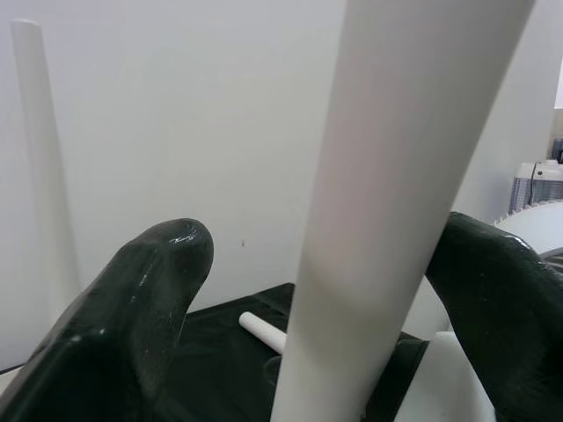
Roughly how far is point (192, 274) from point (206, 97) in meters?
0.504

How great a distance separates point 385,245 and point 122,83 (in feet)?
1.600

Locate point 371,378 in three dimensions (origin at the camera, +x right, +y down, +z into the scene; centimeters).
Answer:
(2.1, 4.2, 9.0)

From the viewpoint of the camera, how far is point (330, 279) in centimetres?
8.0

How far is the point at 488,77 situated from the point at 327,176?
3.3 cm

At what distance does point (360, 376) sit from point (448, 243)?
0.039m

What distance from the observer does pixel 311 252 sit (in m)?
0.081

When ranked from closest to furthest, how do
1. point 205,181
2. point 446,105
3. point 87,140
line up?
1. point 446,105
2. point 87,140
3. point 205,181

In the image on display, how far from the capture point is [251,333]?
1.844 ft

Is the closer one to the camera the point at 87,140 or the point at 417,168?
the point at 417,168

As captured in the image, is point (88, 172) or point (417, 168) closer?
point (417, 168)

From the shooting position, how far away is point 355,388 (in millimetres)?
91

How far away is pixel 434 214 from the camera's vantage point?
73 mm

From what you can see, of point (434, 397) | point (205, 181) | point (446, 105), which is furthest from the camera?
point (205, 181)

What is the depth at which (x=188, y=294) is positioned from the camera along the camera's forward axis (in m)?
0.083

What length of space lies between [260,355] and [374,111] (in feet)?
1.635

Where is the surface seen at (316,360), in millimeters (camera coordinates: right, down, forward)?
(7, 38, 91)

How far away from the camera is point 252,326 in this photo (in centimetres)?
54.7

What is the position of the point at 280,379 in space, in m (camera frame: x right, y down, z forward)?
(-0.002, 0.048, 0.103)

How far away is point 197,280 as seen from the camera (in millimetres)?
88

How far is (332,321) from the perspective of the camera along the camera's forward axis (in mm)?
84

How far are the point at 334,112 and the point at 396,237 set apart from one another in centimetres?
2.8
